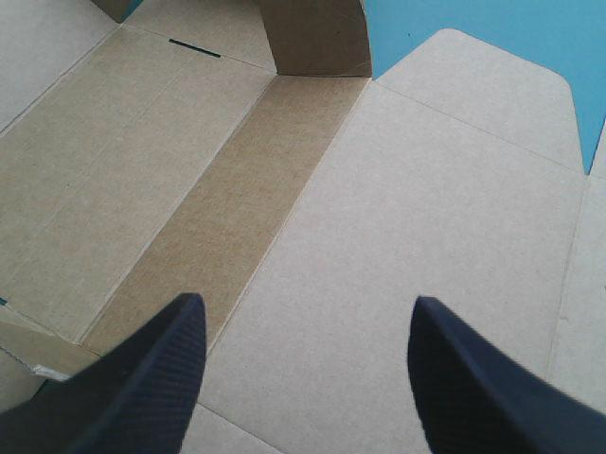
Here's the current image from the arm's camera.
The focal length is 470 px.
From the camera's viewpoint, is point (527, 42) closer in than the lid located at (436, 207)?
no

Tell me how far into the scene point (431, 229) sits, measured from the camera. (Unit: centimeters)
33.8 centimeters, roughly.

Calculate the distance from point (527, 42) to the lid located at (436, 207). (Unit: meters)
Around 0.214 meters, point to point.

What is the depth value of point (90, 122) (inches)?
About 16.2 inches from the camera.

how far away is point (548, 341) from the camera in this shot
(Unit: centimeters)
It's about 29.3 centimeters away.

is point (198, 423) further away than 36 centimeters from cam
no

